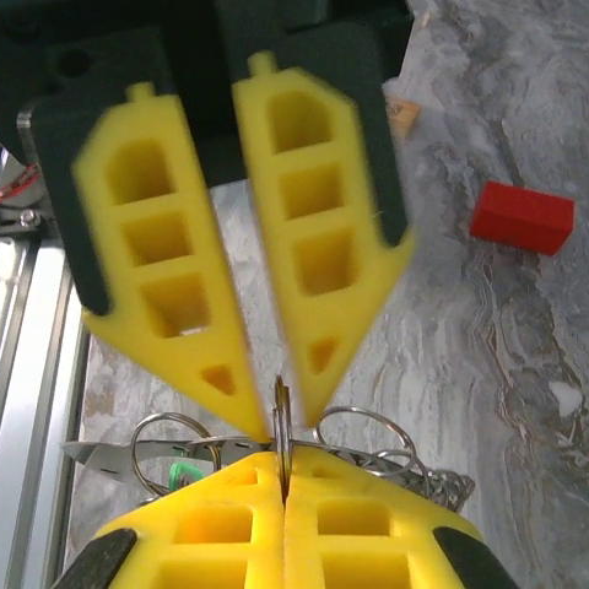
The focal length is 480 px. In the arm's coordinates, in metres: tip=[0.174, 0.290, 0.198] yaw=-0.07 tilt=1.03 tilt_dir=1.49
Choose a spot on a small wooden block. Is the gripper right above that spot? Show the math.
Small wooden block: at (401, 111)
Spot straight below the gripper: (284, 476)
Error right in the picture ~ 0.109 m
Error up in the picture ~ 0.331 m
Picture right, in the arm's axes = (cos(yaw), sin(yaw)) = (cos(-0.07), sin(-0.07)) = (0.998, -0.070)
Picture up, in the arm's axes = (-sin(yaw), cos(yaw)) = (0.070, 0.998)
Move = error right * picture right + error up * picture up = 0.109 * (0.998, -0.070) + 0.331 * (0.070, 0.998) = (0.132, 0.323) m
Goal = tip + move = (0.174, 0.290) + (0.132, 0.323) = (0.306, 0.613) m
Distance to move = sqrt(0.132**2 + 0.323**2) = 0.349 m
Lined up (within 0.02 m)? 0.349 >= 0.02, so no
